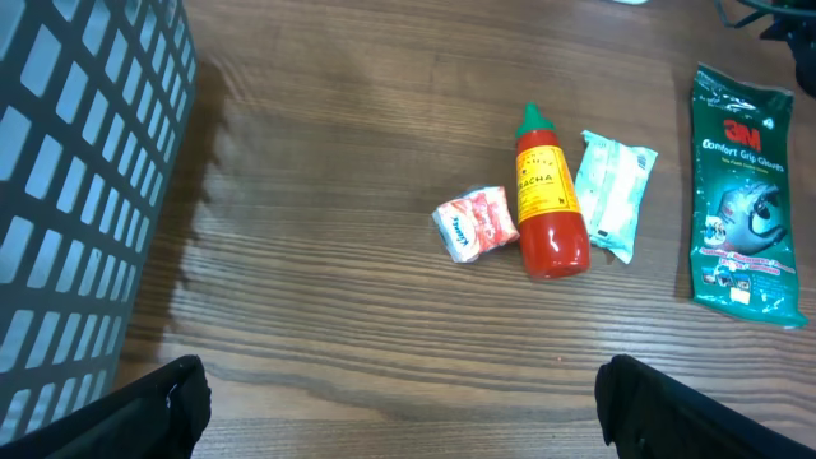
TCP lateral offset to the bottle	Right by 13 cm
